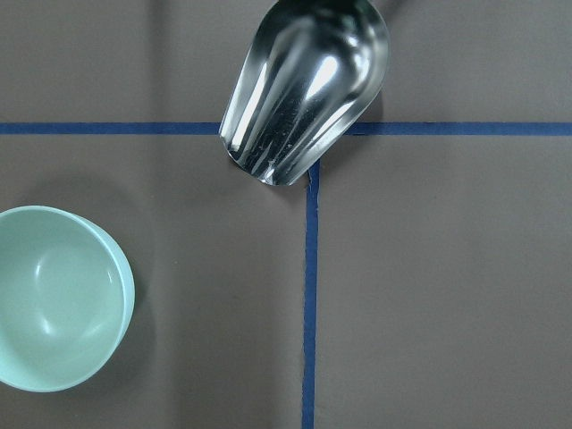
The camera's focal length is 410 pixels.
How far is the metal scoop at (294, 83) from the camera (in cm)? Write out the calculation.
Physical span: about 9.4 cm
Opposite edges: (244, 63), (363, 111)
Span in pixels = sqrt((363 - 244)^2 + (111 - 63)^2) = 128 px
Distance from the camera = focal length * physical span / span in pixels = 410 * 9.4 / 128 = 30.1 cm
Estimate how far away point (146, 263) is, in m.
0.351
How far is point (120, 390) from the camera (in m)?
0.357
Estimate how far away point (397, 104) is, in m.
0.324
